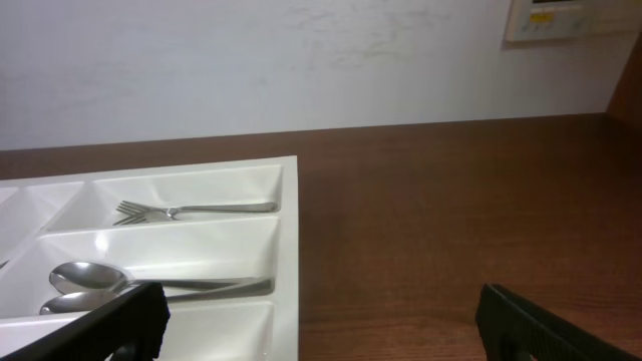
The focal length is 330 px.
Exercise: find the lateral displacement from the fingertips to the tray at <58, 215>. (Unit: m) A rough figure will do.
0.29 m to the left
Which way to the fork at <130, 209> from the tool tip, left or right?
left
Tell me the along-axis distance from the gripper's tips to the fork at <130, 209>. (Unit: m) A rough figure will do.
0.28 m
